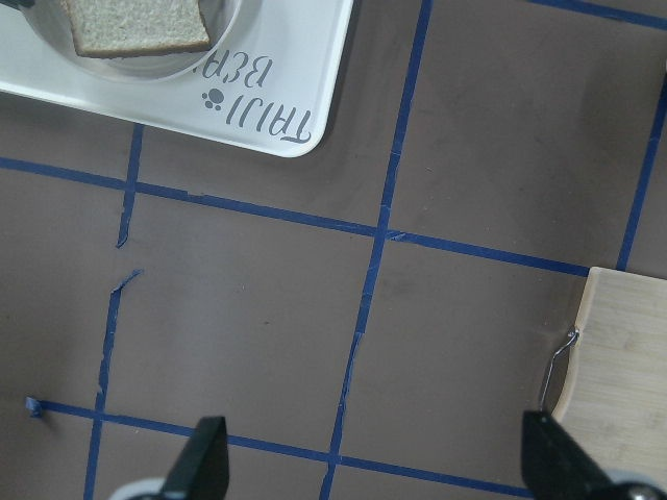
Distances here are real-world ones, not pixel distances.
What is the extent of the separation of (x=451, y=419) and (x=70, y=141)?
465 mm

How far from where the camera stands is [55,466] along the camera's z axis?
50.5 cm

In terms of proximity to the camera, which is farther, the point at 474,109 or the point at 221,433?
the point at 474,109

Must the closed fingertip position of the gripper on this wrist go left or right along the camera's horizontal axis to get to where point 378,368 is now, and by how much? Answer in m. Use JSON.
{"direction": "right", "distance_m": 0.029}

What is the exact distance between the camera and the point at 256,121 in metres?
0.455

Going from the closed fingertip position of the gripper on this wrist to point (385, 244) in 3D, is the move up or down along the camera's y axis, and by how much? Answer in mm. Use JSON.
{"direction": "up", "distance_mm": 63}

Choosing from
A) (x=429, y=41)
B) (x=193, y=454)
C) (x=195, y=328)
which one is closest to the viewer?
(x=193, y=454)

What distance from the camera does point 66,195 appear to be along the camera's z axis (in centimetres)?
46.3

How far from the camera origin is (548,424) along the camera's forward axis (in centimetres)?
13.4

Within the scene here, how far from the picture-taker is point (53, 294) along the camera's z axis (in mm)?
476

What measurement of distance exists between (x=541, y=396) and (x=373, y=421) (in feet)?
0.563

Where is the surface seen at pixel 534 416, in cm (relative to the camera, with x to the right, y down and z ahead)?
(5.7, 4.9, 14.0)

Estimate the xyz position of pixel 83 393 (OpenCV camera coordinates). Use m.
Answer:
(-0.262, 0.150, 0.492)

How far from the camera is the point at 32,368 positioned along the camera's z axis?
0.489 metres

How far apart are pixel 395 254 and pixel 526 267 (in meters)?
0.129

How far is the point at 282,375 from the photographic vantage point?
0.489 meters

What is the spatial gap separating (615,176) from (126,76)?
47.3 centimetres

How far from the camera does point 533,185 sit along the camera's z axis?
46.2 centimetres

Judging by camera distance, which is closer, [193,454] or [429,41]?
[193,454]

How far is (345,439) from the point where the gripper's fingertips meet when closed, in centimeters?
36.5

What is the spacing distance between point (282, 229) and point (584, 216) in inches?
11.49

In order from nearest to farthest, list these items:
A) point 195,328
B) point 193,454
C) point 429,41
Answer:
1. point 193,454
2. point 429,41
3. point 195,328

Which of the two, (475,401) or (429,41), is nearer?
(429,41)

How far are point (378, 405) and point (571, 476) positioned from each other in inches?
15.51

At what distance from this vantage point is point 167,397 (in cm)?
49.2

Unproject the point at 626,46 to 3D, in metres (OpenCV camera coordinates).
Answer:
(0.267, -0.187, 0.445)

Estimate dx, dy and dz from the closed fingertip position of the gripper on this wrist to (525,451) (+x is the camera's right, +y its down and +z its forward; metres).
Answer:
(0.044, 0.001, -0.017)
